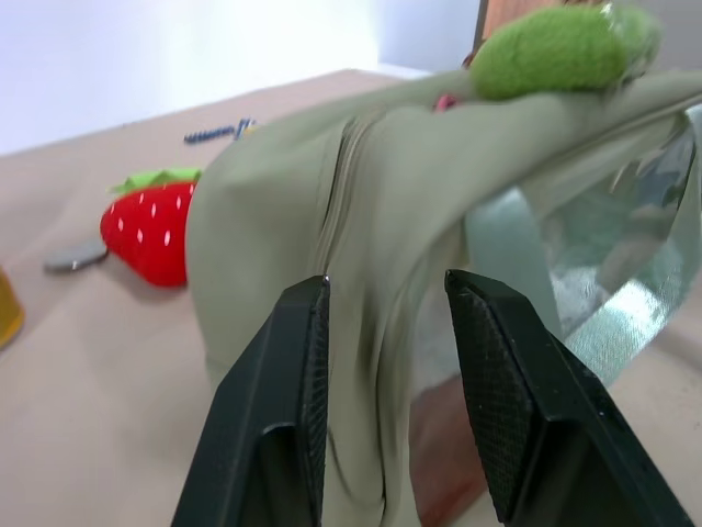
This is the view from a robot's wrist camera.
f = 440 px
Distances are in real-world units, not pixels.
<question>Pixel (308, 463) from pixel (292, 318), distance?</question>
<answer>approx. 24 millimeters</answer>
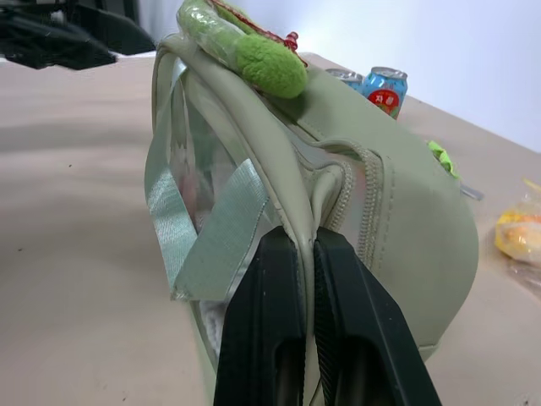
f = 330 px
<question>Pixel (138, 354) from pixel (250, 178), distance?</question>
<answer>approx. 157 millimeters</answer>
